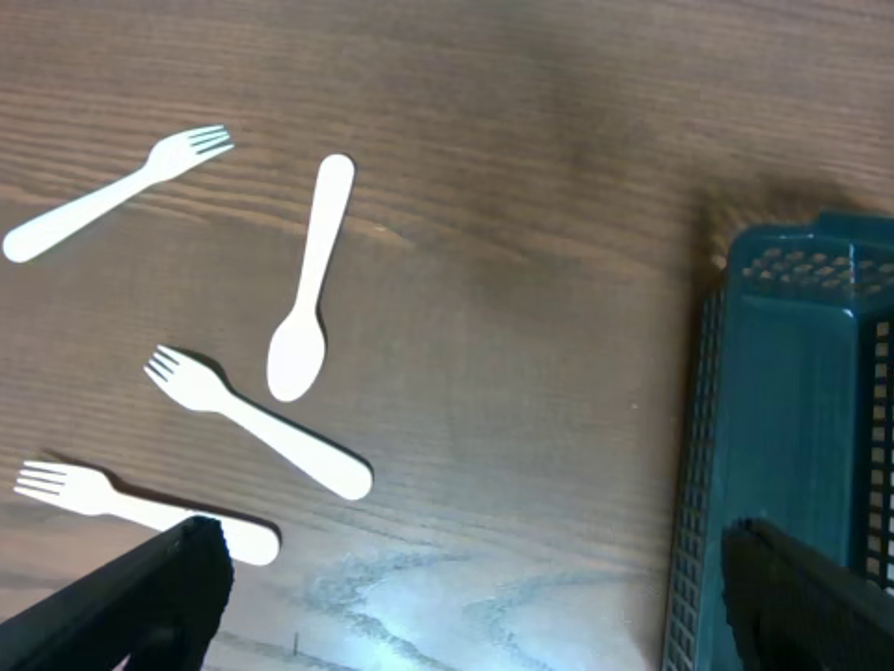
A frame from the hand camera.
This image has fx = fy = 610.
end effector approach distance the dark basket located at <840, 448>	0.229 m.
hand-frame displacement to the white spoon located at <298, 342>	Left by 0.104 m, down by 0.097 m and forward by 0.267 m.
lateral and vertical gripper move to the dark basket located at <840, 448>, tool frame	Right by 0.229 m and down by 0.150 m.
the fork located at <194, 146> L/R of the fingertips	Left.
